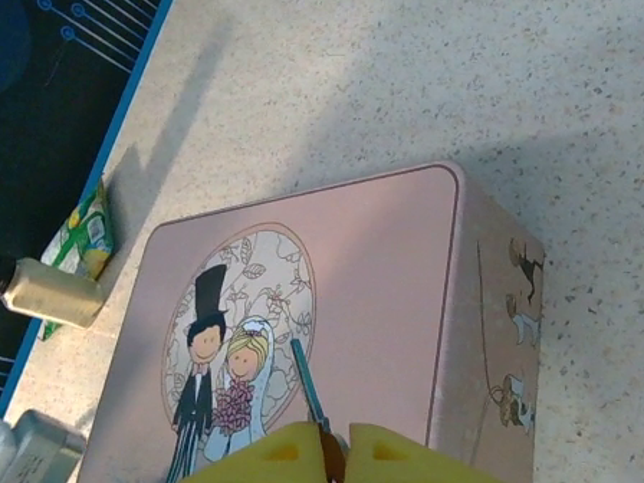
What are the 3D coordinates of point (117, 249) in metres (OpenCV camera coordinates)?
(-0.223, 0.009, 0.615)

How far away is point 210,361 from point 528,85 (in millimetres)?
236

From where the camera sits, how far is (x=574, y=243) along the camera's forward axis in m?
0.271

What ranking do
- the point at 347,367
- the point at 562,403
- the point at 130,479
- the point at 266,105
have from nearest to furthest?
the point at 347,367 < the point at 562,403 < the point at 130,479 < the point at 266,105

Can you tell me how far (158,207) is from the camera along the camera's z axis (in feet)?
1.918

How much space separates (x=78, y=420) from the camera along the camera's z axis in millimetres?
536

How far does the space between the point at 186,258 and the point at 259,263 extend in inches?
2.83

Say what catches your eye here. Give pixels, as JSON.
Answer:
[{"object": "key", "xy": [308, 388]}]

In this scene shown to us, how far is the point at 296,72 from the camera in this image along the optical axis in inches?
19.64

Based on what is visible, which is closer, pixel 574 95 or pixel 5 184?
pixel 574 95

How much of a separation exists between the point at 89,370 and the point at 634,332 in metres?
0.492

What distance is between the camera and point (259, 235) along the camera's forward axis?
300 mm

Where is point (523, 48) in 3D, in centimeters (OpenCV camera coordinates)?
(12.2, -11.6, 33.6)

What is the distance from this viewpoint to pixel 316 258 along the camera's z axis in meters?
0.262

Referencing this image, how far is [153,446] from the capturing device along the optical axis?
0.296 metres

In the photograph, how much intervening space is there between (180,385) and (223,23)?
480mm

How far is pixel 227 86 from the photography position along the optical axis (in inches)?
22.87
